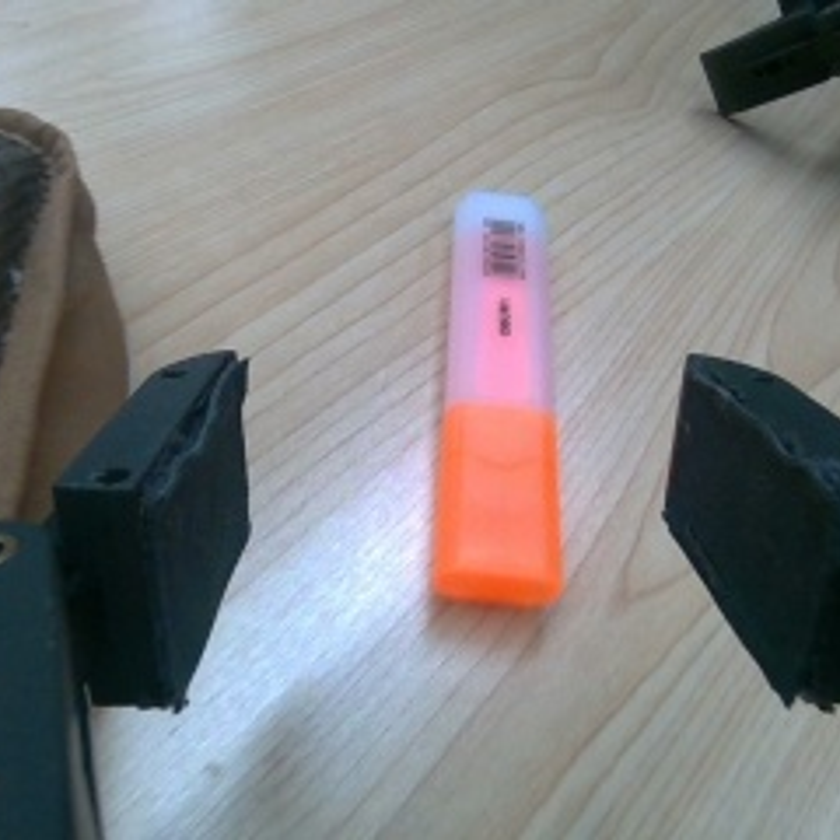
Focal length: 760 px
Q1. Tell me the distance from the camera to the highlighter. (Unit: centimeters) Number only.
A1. 14.6

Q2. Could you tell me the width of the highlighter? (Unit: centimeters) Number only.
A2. 2.3

